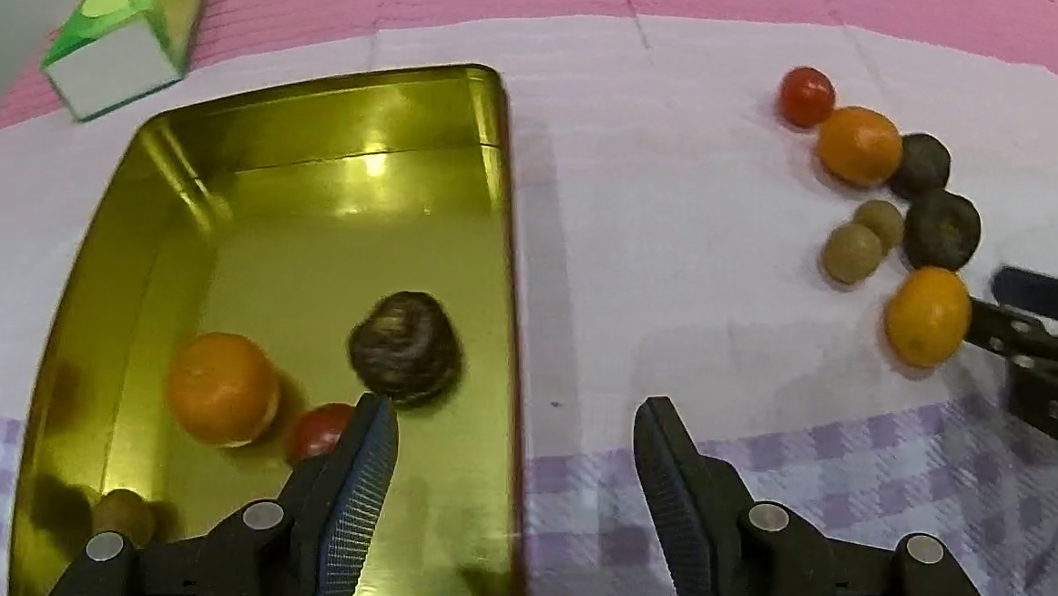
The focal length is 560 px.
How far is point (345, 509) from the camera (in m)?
0.082
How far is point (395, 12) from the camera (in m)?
0.328
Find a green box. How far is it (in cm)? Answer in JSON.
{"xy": [133, 26], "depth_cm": 27.1}
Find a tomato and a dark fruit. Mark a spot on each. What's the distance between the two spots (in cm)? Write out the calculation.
Tomato: at (320, 432), depth ≈ 16.2 cm
Dark fruit: at (406, 348), depth ≈ 17.8 cm
Difference across the image ≈ 3.6 cm
Depth difference = 17.8 - 16.2 = 1.6 cm
Straight-line distance = √(difference across the image² + depth difference²) = √(3.6² + 1.6²) = 3.9 cm
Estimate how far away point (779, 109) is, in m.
0.262
